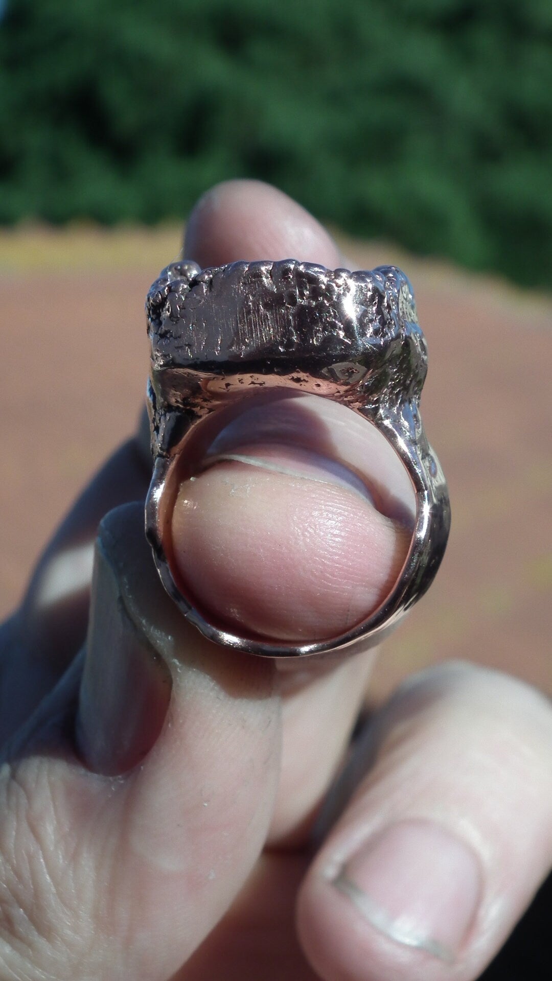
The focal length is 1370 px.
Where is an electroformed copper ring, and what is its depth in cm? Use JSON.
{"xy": [301, 356], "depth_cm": 10.8}
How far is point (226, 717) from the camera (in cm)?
11.3
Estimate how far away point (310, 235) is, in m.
0.145
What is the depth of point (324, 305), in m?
0.108
